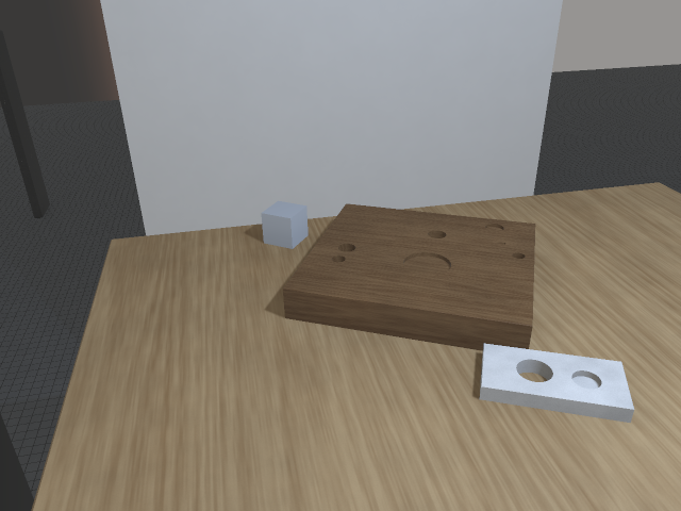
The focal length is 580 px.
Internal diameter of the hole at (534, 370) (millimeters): 27 millimeters
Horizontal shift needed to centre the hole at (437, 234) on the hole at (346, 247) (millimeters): 99 millimeters
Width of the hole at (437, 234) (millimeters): 19 millimeters
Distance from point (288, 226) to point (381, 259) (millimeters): 130 millimeters
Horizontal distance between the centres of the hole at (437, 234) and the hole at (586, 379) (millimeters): 225 millimeters
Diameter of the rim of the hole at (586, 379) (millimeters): 21 millimeters
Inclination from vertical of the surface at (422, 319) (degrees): 0°
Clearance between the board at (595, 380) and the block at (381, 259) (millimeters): 5 millimeters
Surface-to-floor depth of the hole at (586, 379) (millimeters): 6 millimeters
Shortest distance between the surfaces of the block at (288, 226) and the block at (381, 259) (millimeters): 38 millimeters
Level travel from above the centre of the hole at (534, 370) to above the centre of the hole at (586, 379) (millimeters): 37 millimeters
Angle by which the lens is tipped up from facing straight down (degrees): 62°
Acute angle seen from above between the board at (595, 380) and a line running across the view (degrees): 14°
